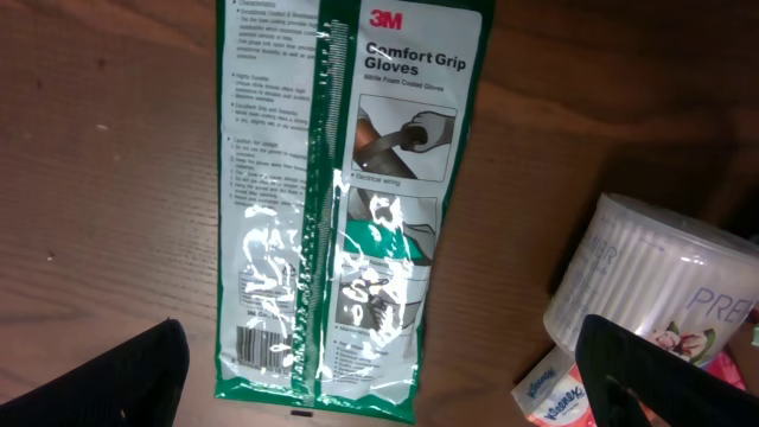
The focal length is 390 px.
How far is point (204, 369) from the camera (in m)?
0.270
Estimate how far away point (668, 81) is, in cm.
21.2
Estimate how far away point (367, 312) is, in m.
0.229
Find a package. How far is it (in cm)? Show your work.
Location: (338, 202)
Endpoints: (218, 210), (446, 212)
Apparent span = √((446 − 218)² + (212 − 210)²) = 228 px
Real span ≈ 13.2 cm
Distance = focal length × real span ÷ apparent span = 390 × 13.2 ÷ 228 = 22.6 cm
